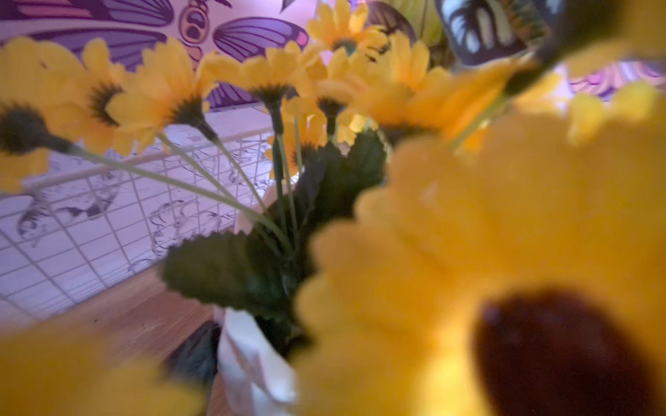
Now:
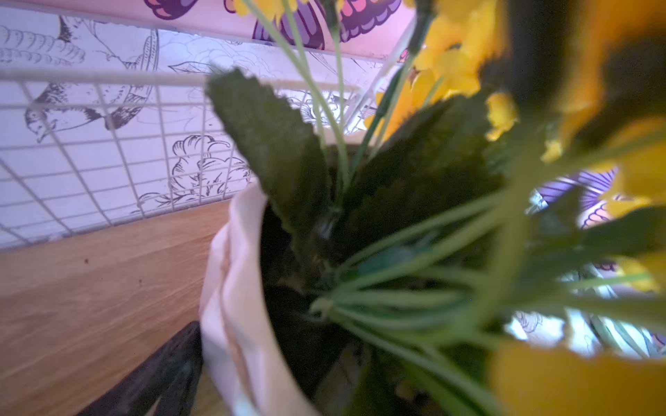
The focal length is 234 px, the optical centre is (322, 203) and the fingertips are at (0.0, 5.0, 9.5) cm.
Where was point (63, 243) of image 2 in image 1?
[71, 313]
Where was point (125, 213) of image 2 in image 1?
[118, 273]
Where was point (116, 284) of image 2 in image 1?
[122, 333]
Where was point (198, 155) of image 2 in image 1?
[173, 219]
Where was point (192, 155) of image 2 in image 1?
[168, 220]
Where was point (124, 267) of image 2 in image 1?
[127, 317]
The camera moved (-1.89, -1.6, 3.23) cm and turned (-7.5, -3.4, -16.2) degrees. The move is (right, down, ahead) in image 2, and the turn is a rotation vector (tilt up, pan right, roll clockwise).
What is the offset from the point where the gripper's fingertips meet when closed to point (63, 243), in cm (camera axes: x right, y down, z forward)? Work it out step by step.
Match in image 1: (71, 313)
Lens distortion: small, but non-square pixels can throw off triangulation
Estimated depth ≈ 9.7 cm
Right of the camera = (x - centre x) * depth / focal length = (63 - 322) * 9.7 / 234 = -10.7 cm
Down from the camera = (y - centre y) * depth / focal length = (243 - 203) * 9.7 / 234 = 1.7 cm
From the fingertips = (right, down, depth) - fingertips = (-10.7, 1.7, 9.7) - (0.0, 5.0, 9.5) = (-10.7, -3.3, 0.2) cm
Would the fingertips close on that exact spot? no
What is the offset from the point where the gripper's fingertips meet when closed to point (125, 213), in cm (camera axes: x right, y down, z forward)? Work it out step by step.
Match in image 1: (118, 273)
Lens distortion: small, but non-square pixels can throw off triangulation
Estimated depth ≈ 11.8 cm
Right of the camera = (x - centre x) * depth / focal length = (125 - 322) * 11.8 / 234 = -9.9 cm
Down from the camera = (y - centre y) * depth / focal length = (213 - 203) * 11.8 / 234 = 0.5 cm
From the fingertips = (right, down, depth) - fingertips = (-9.9, 0.5, 11.8) - (0.0, 5.0, 9.5) = (-9.9, -4.5, 2.3) cm
Would the fingertips close on that exact spot? no
